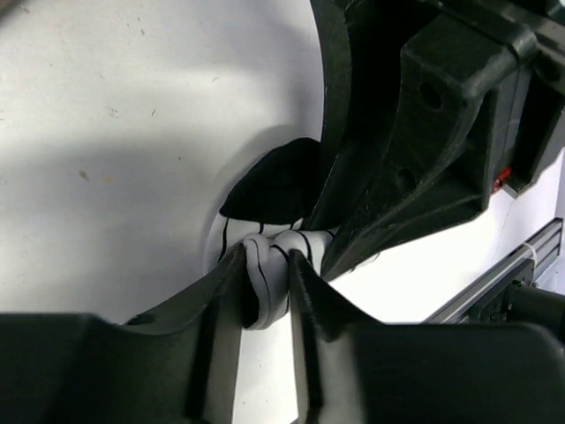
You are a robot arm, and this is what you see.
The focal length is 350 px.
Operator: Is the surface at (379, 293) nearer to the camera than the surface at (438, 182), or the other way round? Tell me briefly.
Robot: The surface at (438, 182), it seems.
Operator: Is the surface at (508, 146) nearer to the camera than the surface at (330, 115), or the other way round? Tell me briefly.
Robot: The surface at (508, 146), it seems.
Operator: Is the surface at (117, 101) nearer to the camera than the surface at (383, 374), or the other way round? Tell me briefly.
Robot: The surface at (383, 374), it seems.
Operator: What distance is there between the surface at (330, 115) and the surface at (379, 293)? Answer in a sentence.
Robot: They're about 16.3 cm apart.
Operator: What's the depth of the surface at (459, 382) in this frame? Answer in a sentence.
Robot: I'd say 3.0 cm.
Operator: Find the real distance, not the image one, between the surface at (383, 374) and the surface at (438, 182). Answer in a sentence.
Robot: I'd say 11.4 cm.
